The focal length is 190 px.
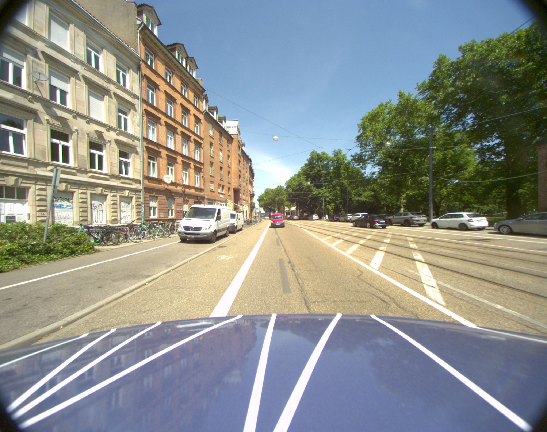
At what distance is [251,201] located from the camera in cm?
5001

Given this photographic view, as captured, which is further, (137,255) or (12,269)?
(137,255)

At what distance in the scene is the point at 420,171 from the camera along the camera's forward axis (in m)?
33.9

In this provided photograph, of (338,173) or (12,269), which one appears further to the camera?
(338,173)

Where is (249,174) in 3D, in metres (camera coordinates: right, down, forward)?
(-6.27, -11.01, 48.93)

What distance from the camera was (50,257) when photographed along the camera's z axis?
644 centimetres

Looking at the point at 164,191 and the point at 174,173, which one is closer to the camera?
the point at 164,191

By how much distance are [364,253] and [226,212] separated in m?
9.72

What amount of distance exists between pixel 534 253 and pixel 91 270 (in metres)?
16.2

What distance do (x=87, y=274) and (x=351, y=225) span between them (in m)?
28.0

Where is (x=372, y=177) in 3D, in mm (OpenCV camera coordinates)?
(19886, -8288, 38919)

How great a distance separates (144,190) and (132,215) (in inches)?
93.4

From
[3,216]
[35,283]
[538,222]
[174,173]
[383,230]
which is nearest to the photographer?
[35,283]

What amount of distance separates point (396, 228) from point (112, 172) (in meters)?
26.9

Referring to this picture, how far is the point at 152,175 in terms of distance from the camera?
18.0m

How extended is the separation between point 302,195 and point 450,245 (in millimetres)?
47442

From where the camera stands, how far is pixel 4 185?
9.38 m

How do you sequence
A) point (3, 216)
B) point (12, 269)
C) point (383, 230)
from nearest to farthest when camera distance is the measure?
point (12, 269)
point (3, 216)
point (383, 230)

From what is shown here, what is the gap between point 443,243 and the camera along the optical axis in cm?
1020

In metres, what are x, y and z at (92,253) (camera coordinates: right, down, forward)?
(-7.65, 1.47, 8.05)

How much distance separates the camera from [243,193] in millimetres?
41910

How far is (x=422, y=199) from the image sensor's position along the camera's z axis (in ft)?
185

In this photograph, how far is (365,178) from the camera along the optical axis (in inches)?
1428
